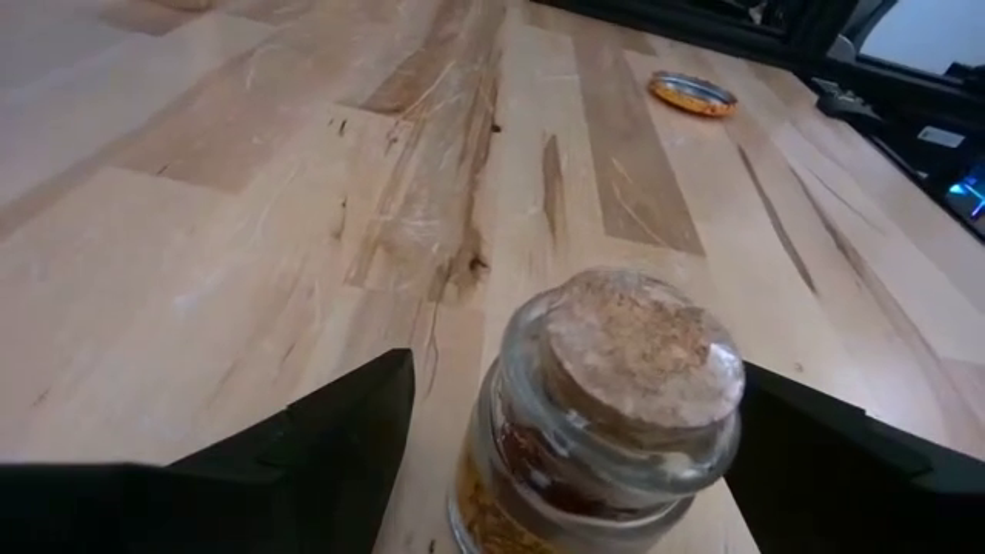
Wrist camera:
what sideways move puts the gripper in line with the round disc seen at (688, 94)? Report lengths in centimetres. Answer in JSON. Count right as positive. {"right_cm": 11.7}
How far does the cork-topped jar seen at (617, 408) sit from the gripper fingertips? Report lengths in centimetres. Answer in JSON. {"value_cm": 4.2}
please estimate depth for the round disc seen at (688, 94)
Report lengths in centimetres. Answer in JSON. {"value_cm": 33.0}
